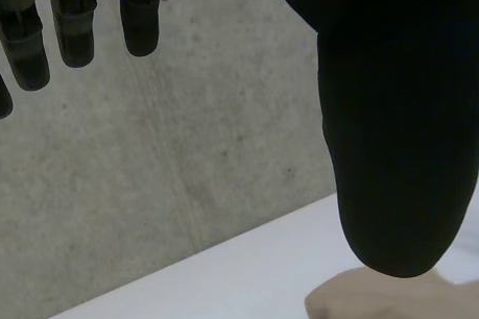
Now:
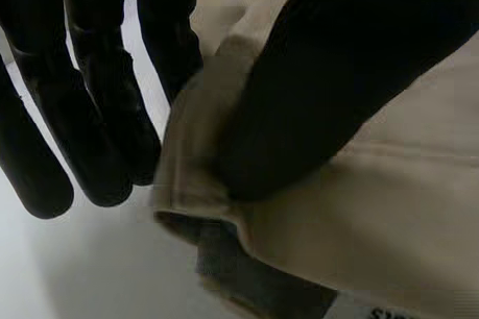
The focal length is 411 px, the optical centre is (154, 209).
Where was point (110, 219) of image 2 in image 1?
out of view
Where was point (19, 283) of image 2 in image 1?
out of view
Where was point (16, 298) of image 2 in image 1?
out of view
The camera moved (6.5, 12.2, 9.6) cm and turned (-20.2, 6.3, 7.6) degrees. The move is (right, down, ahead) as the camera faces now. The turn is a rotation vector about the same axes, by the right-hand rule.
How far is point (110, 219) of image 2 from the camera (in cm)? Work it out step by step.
In image 1: out of view, so can't triangulate
Depth ≈ 19.4 cm
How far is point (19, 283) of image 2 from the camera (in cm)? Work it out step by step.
In image 1: out of view, so can't triangulate
Depth ≈ 18.4 cm
